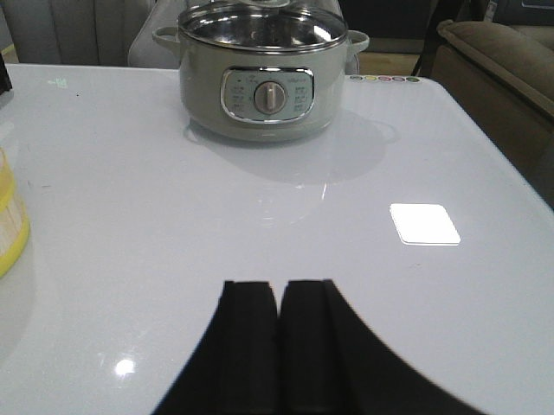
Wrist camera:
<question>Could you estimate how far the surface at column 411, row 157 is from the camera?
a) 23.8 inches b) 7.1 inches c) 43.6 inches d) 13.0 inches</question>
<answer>a</answer>
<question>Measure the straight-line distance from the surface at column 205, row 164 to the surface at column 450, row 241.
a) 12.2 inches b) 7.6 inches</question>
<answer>a</answer>
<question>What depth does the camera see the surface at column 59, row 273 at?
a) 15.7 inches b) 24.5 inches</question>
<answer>a</answer>
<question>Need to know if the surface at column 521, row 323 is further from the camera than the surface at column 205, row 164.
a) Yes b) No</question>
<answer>b</answer>
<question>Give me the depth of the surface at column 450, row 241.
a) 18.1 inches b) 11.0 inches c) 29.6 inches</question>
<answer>a</answer>
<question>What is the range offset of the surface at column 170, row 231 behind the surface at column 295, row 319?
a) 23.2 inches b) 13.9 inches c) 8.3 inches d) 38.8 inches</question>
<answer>b</answer>
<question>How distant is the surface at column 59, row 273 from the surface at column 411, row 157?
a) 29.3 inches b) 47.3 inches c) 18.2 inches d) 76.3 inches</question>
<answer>c</answer>
